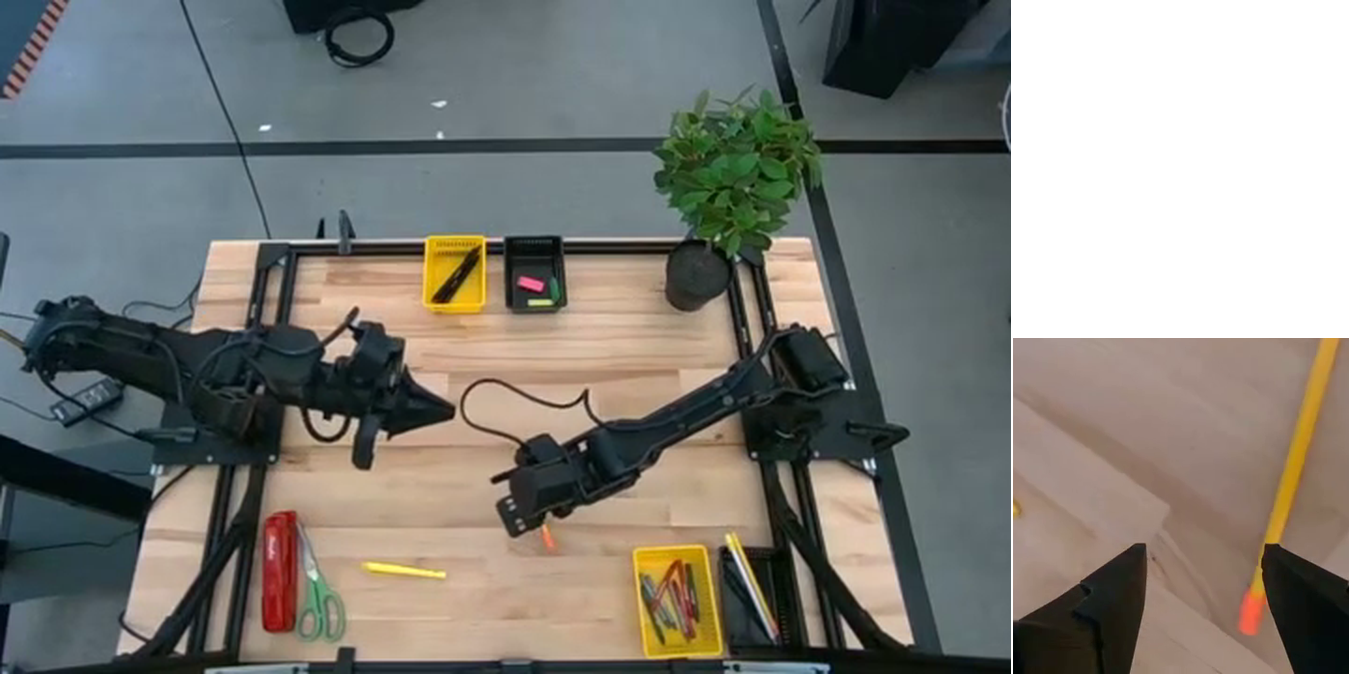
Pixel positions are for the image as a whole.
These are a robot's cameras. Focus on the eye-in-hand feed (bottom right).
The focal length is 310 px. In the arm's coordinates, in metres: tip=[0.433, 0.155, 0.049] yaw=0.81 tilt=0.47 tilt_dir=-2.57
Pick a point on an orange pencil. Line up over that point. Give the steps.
Orange pencil: at (1297, 453)
Where the gripper would land: (1248, 515)
Offset right in the image ≈ 0.021 m
Offset up in the image ≈ 0.032 m
Image right, in the arm's axes = (cos(yaw), sin(yaw)) = (cos(0.81), sin(0.81)) = (0.689, 0.724)
Image up, in the arm's axes = (-sin(yaw), cos(yaw)) = (-0.724, 0.689)
Move = offset right × image right + offset up × image up = 0.021 × (0.689, 0.724) + 0.032 × (-0.724, 0.689) = (-0.009, 0.037) m
Target = tip + move = (0.433, 0.155) + (-0.009, 0.037) = (0.424, 0.192) m
Distance to move = √((-0.009)² + 0.037²) = 0.038 m
Already lined up (within 0.02 m)? 0.038 ≥ 0.02, so no
